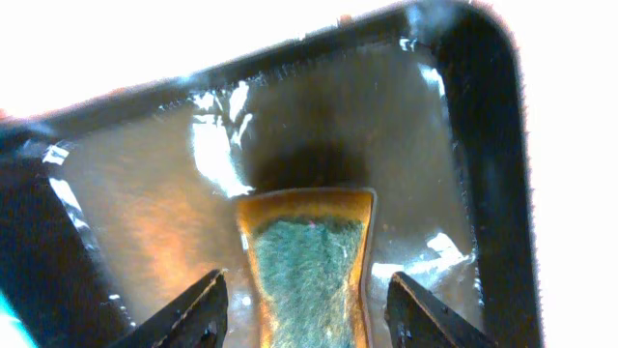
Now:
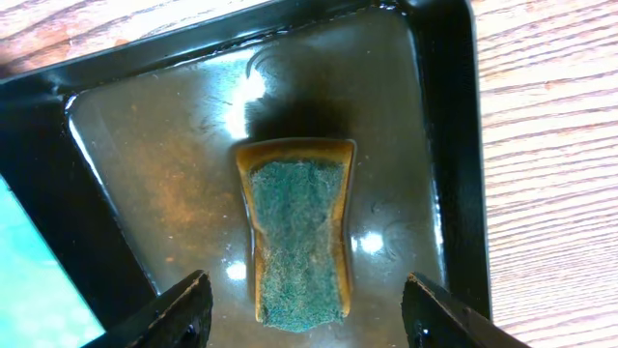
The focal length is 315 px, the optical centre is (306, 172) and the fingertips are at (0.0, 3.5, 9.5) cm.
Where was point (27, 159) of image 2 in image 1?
out of view
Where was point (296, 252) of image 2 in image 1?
[309, 327]
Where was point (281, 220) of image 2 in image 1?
[290, 288]
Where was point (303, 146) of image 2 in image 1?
[315, 200]
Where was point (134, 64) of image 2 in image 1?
[128, 111]
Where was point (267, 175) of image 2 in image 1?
[274, 237]
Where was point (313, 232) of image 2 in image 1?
[327, 301]
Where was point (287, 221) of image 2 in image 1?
[298, 291]
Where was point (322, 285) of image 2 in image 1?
out of view
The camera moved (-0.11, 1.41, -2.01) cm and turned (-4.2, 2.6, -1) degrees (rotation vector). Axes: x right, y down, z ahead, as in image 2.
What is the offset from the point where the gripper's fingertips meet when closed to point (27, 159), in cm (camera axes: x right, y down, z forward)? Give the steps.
Same point in image 1: out of view, so can't triangulate
Depth by eye ≈ 13.2 cm
Right of the camera ≈ -11.9 cm
Down from the camera ≈ -0.6 cm
Offset = (right, down, depth) - fingertips = (-11.9, -0.6, 13.2) - (0.0, 3.5, 9.5) = (-11.9, -4.1, 3.7) cm
If I closed now, would that point be between the fingertips? no
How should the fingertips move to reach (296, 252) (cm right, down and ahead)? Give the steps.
Same point in image 1: (309, 327)
Lens distortion: small
With the camera's turn undone = (309, 327) rotated by (4.2, -2.6, 1) degrees = (292, 299)
Parallax in y = 299 - 252 = 47 px
Pixels from centre = 299 - 172 = 127 px
Depth = (focal length · move down - pixels from centre · move ahead) / parallax = (315 · 1.41 - 127 · (-2.01)) / 47 = (444.15 - (-255.27)) / 47 = 699.42 / 47 = 14.9 cm
Right of the camera = (x - centre x) · depth / focal length = (296 - 306) · 14.9 / 315 = -0.5 cm
Down from the camera = (y - centre y) · depth / focal length = (252 - 172) · 14.9 / 315 = 3.8 cm
Offset = (right, down, depth) - fingertips = (-0.5, 3.8, 14.9) - (0.0, 3.5, 9.5) = (-0.5, 0.3, 5.4) cm
If I closed now, would that point be between the fingertips? no
